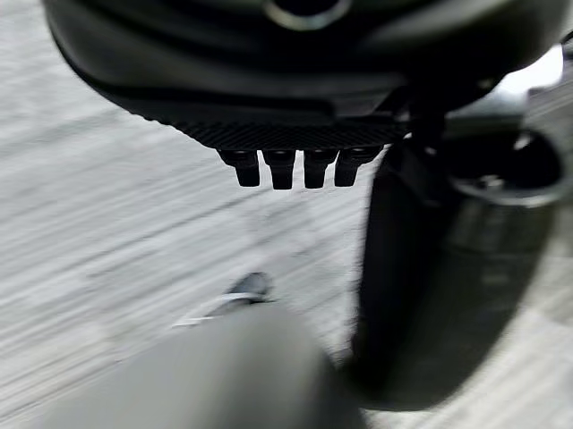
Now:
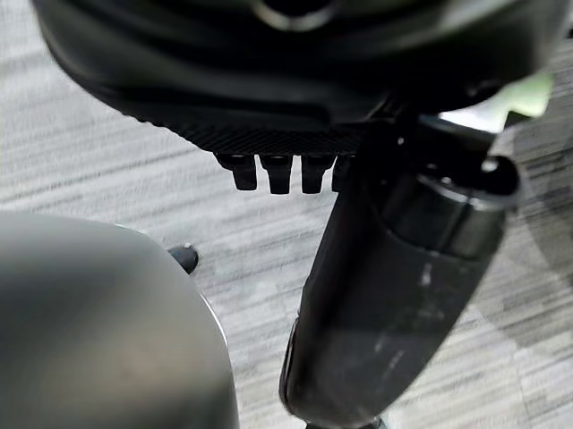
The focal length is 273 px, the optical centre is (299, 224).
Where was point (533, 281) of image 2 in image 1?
[555, 262]
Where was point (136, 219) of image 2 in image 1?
[210, 263]
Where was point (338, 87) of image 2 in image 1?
on the gripper
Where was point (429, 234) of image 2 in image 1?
on the gripper
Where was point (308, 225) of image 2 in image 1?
hidden
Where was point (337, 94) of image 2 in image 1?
on the gripper
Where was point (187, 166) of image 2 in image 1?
[251, 205]
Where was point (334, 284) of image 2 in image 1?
on the gripper
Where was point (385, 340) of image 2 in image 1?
on the gripper
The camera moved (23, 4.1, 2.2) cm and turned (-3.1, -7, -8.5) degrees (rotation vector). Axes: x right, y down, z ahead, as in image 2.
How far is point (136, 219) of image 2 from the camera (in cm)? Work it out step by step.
Same point in image 1: (210, 263)
Lens distortion: small
Corrected for the turn = (210, 263) rotated by (3.1, 7, 8.5) degrees = (242, 236)
Shift in x = 242 - 136 = 106 px
Pixels from centre = 242 - 299 = -57 px
Depth = (focal length · move right - pixels from centre · move ahead) / shift = (273 · 23 - (-57) · 2.2) / 106 = (6279 - (-125.4)) / 106 = 6404.4 / 106 = 60.4 cm
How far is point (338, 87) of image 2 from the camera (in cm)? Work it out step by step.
Same point in image 1: it moves with the camera, so can't triangulate
Estimated depth ≈ 5.0 cm
